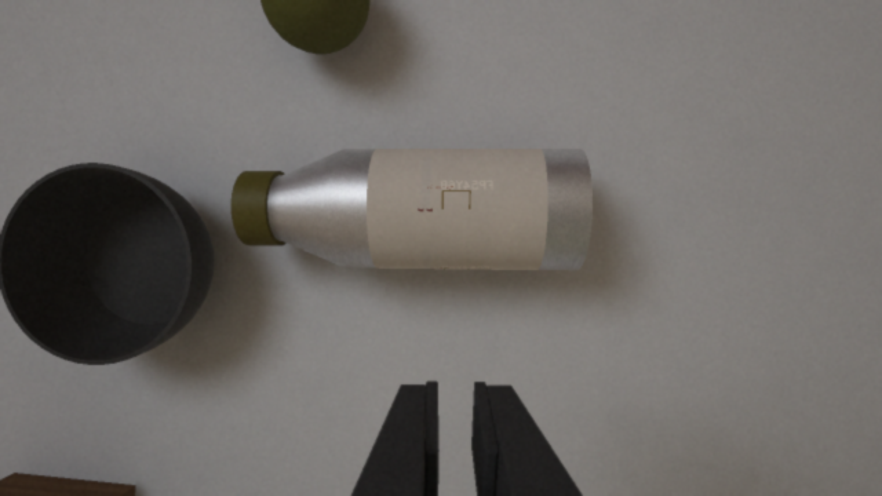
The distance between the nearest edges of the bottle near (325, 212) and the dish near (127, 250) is 1.8cm.
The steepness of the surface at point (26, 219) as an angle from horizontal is 87°.
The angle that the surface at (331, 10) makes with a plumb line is 40°.
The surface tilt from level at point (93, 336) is 74°.
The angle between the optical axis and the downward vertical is 3°.
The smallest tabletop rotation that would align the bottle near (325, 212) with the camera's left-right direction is 1°.
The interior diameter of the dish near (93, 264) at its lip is 7.5cm.
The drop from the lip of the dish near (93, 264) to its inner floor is 3.1cm.
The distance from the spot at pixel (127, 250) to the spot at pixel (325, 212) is 11.4cm.
